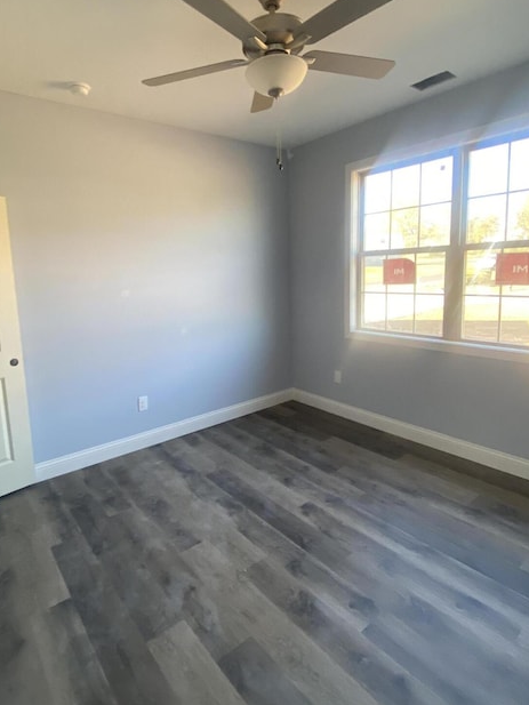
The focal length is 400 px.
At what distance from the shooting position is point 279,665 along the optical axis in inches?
63.7

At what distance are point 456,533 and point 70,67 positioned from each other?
137 inches

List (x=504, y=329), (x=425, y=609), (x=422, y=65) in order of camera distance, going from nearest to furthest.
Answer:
(x=425, y=609) → (x=422, y=65) → (x=504, y=329)

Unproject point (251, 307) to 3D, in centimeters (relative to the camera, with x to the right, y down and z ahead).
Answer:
(-14, -47, 404)

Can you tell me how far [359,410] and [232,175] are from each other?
2.55 meters

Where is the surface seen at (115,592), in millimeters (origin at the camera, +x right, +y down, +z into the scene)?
(-712, 1131, 1950)

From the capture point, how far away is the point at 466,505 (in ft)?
8.60

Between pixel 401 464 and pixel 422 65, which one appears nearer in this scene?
pixel 422 65

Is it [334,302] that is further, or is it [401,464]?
[334,302]

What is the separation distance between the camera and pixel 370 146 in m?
3.37

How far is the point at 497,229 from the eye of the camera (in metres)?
2.84

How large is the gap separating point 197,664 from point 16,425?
1954 millimetres

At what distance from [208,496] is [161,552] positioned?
1.83 ft

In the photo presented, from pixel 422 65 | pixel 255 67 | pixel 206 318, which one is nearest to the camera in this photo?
pixel 255 67

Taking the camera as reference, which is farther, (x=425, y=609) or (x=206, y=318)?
(x=206, y=318)

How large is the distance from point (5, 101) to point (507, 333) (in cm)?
377

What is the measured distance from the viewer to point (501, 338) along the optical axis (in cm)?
295

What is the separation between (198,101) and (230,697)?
3.26 metres

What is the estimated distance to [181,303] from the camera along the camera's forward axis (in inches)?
137

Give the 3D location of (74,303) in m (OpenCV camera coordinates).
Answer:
(-1.43, -0.38, 2.91)

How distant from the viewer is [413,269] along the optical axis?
3359 mm

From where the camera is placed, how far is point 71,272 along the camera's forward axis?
285 centimetres

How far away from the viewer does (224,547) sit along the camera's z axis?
2.25m
